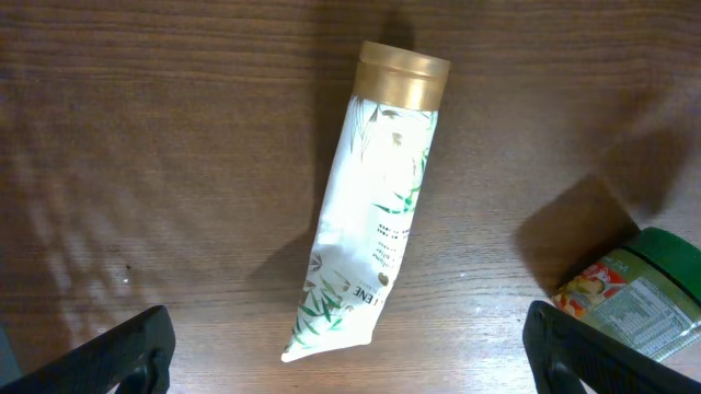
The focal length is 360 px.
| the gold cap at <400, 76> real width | 26 millimeters |
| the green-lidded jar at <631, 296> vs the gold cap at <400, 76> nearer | The gold cap |
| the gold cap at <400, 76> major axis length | 44 millimeters |
